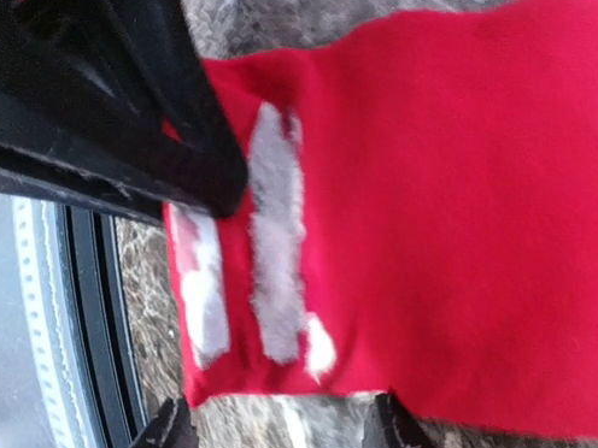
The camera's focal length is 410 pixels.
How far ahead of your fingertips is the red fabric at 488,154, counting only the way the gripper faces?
15 millimeters
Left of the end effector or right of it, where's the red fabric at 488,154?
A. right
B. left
A
